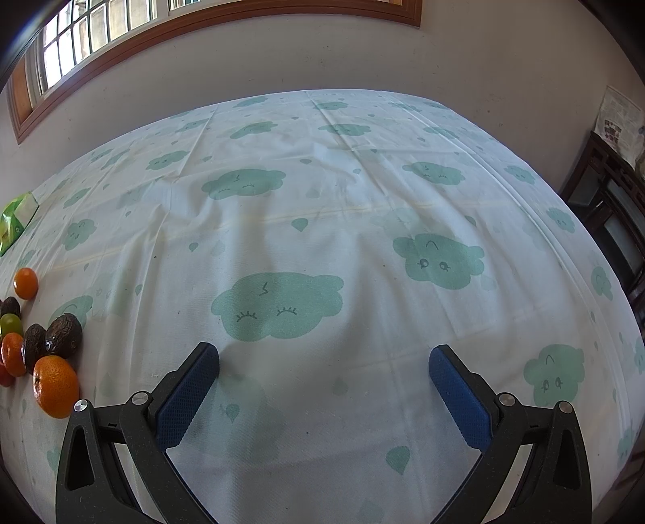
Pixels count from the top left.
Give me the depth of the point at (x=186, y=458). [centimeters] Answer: 7.7
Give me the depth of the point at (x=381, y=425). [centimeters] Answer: 9.3
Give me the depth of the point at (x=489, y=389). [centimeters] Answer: 6.7
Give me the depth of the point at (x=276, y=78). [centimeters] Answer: 53.4
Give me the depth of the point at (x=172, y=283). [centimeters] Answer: 13.6
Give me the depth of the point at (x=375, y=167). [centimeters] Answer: 21.6
